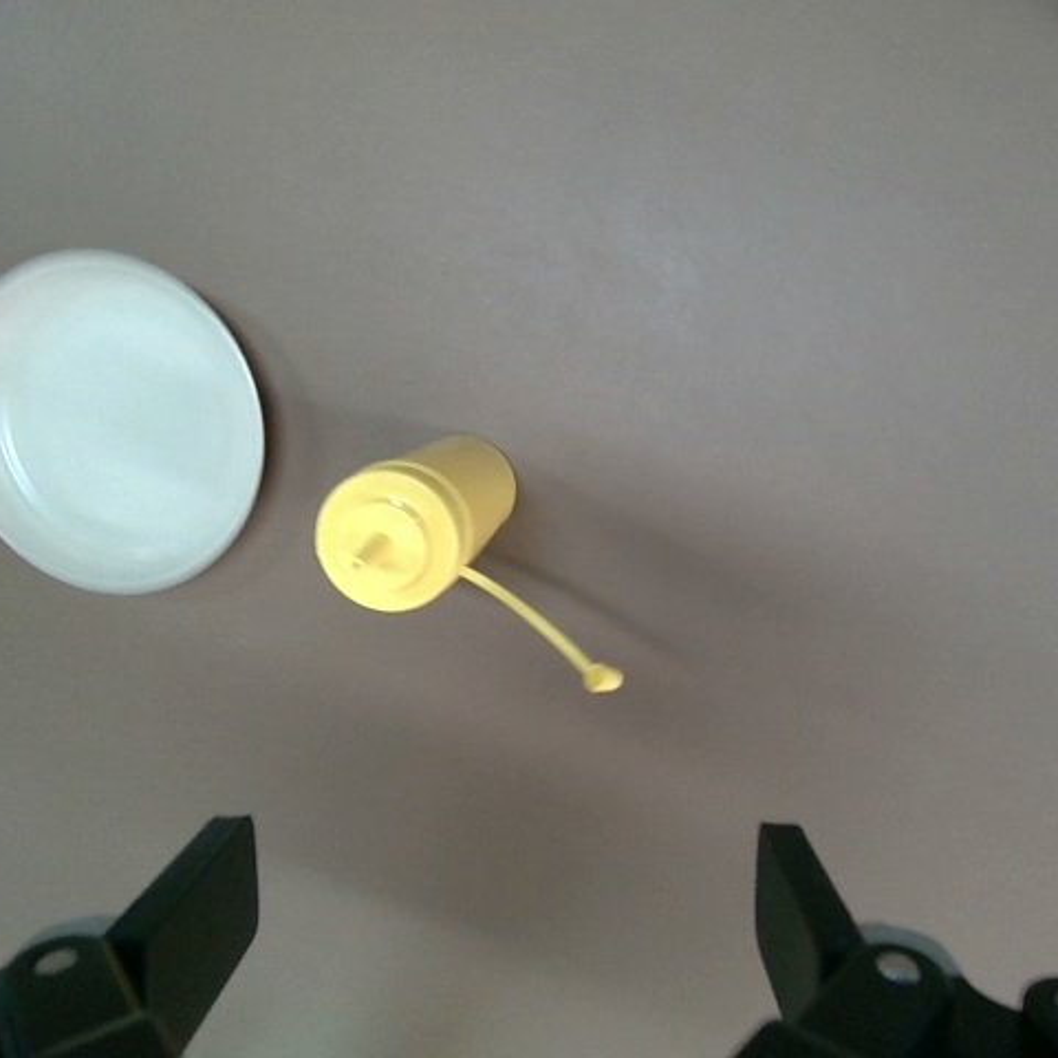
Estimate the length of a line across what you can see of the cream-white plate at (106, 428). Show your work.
True span ≈ 20.3 cm
Edge pixels: (104, 252), (104, 591)
Apparent span = 591 − 252 = 339 px
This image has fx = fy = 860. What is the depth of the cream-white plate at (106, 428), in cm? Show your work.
Distance from the camera = focal length × true span ÷ apparent span = 860 × 20.3 ÷ 339 = 51.5 cm
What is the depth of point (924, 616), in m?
0.510
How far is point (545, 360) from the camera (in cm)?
49.9
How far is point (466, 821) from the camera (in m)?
0.559
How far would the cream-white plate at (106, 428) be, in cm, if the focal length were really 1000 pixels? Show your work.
Distance from the camera = focal length × true span ÷ apparent span = 1000 × 20.3 ÷ 339 = 59.9 cm
